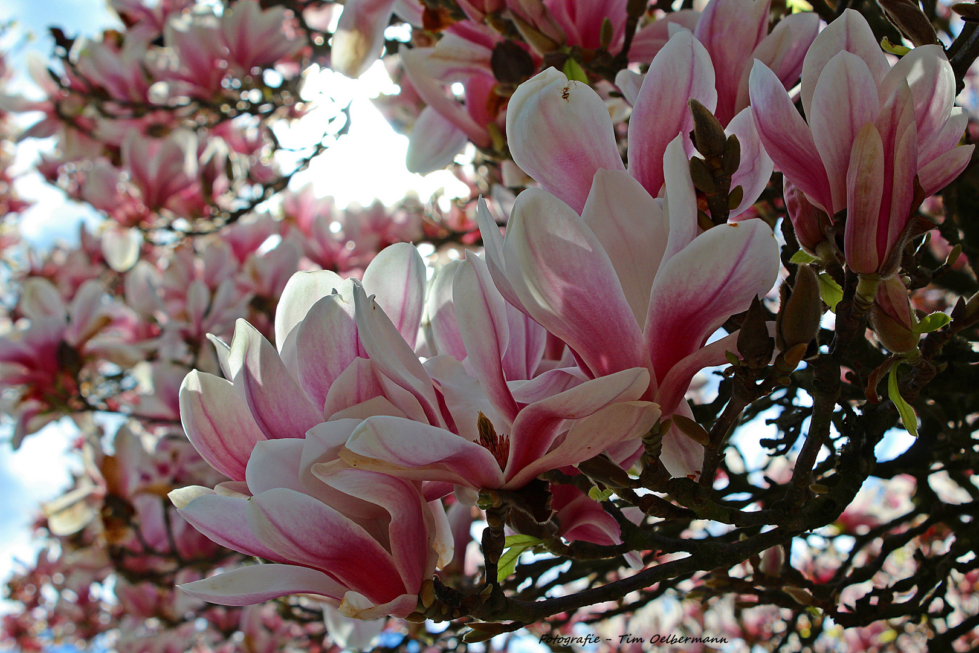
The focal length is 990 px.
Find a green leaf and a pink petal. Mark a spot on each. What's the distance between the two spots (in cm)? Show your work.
Green leaf: at (901, 403), depth ≈ 37.7 cm
Pink petal: at (570, 282), depth ≈ 33.2 cm
Gap in the image plane ≈ 13.7 cm
Depth gap = 37.7 − 33.2 = 4.5 cm
Total distance = √(gap in the image plane² + depth gap²) = √(13.7² + 4.5²) = 14.4 cm
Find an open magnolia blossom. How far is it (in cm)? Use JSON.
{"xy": [636, 283], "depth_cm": 35.4}
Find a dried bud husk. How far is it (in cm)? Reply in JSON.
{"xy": [799, 311], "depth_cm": 33.3}
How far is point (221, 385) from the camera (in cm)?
38.1
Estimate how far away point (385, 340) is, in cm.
34.5
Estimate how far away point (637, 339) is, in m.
0.341
